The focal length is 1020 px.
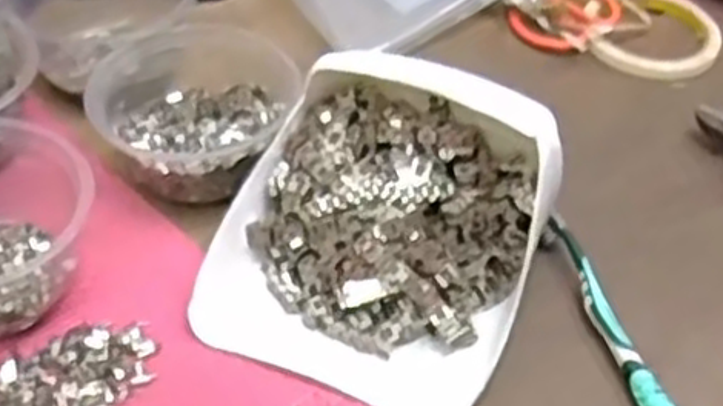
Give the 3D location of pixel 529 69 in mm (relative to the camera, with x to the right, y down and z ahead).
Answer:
(117, -92, 705)

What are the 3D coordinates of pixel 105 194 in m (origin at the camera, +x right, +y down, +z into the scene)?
(-0.141, -0.004, 0.566)

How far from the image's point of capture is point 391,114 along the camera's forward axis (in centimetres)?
55.5

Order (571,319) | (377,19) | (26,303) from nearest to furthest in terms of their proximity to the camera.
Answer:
(26,303) < (571,319) < (377,19)

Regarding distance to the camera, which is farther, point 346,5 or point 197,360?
point 346,5

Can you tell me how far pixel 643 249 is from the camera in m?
0.57

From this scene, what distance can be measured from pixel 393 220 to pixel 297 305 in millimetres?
64

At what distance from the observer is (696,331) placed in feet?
1.74

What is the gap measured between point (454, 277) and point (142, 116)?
8.40 inches

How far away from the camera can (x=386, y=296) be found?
19.98 inches

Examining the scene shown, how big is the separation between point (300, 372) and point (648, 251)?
217 millimetres

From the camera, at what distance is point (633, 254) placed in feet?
1.88

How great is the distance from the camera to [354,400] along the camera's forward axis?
1.580 feet

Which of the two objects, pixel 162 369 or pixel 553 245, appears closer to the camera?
pixel 162 369

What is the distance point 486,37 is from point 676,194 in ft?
0.61

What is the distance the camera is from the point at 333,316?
0.51 metres

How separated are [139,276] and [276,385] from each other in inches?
3.90

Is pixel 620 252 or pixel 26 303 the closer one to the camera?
pixel 26 303

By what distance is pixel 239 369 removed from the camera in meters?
0.49

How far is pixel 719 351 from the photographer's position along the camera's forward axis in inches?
20.66

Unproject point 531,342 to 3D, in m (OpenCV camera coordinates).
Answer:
(0.087, 0.071, 0.517)

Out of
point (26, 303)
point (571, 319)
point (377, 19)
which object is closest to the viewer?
point (26, 303)

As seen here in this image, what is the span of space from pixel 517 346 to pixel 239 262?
0.490 feet
